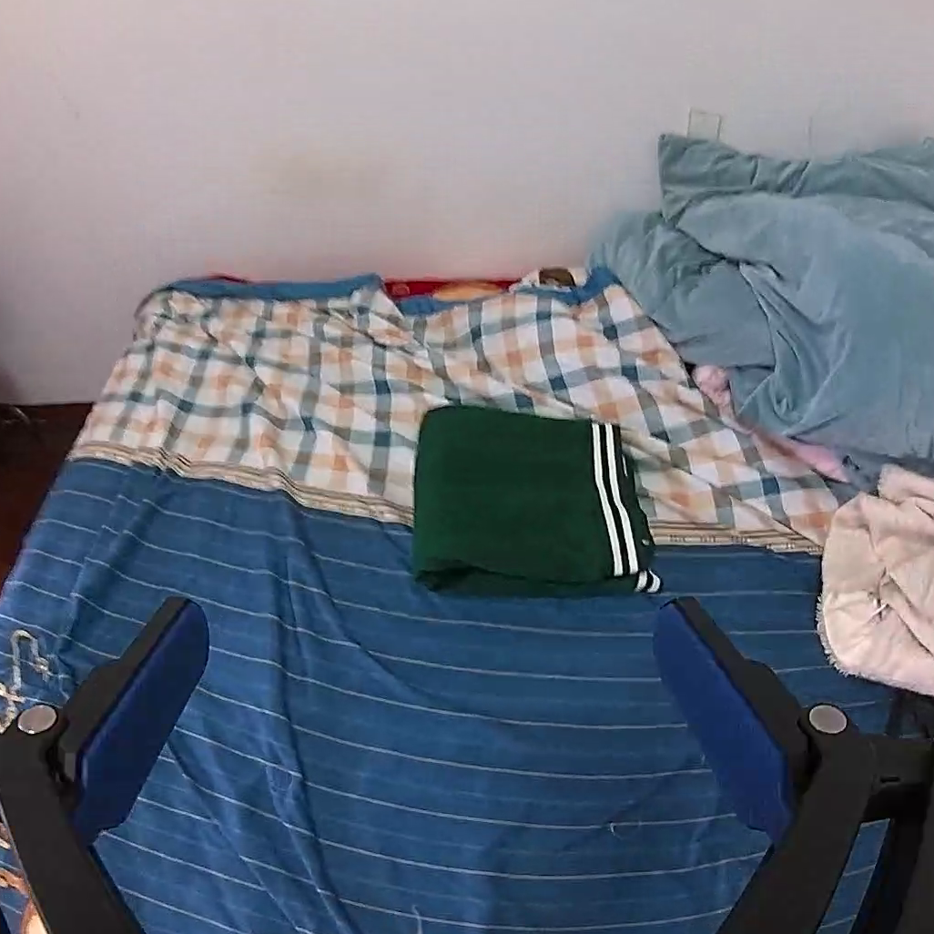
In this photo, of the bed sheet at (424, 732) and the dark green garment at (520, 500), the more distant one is the dark green garment.
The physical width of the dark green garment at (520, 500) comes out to 30.8 centimetres.
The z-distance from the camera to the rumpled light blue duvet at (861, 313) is 58.2 centimetres.
